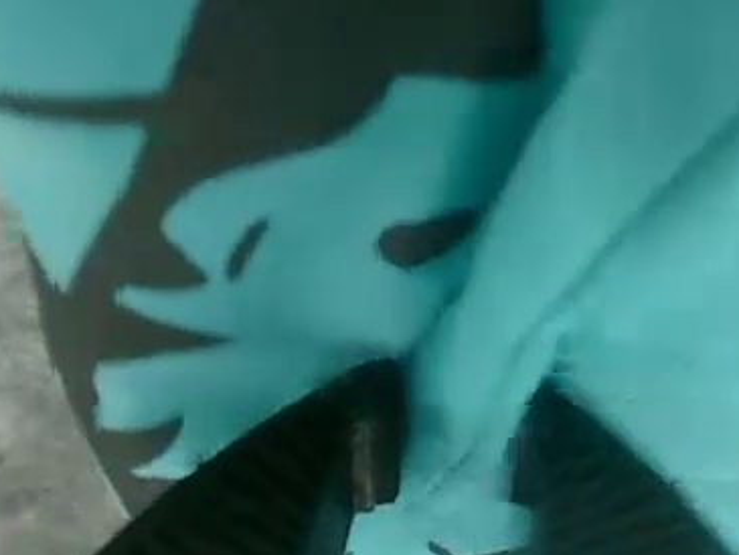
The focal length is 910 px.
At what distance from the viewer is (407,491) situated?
4.95 inches

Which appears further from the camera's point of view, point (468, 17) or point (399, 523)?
point (399, 523)

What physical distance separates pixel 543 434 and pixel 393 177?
37 millimetres

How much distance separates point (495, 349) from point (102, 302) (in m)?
0.049

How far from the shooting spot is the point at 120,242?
0.114m

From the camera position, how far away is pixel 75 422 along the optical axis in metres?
0.134

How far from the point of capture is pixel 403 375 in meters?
0.122

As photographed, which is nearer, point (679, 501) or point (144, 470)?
point (679, 501)

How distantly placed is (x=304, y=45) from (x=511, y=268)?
35mm

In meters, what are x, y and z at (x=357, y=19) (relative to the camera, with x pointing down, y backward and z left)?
(-0.028, -0.100, 0.001)

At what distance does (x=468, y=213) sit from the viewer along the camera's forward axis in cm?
11.0

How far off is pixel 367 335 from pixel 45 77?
1.91 inches

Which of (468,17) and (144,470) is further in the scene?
(144,470)

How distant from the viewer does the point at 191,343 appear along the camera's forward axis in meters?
0.120

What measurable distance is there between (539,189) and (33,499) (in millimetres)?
89

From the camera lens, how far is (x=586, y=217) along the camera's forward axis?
10.4 centimetres

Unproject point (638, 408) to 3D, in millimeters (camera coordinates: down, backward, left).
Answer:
(17, -117, -35)

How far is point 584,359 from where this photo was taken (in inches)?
4.53

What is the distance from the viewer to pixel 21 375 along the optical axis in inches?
5.19

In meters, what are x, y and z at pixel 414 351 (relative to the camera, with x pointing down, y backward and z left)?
(0.010, -0.120, -0.006)
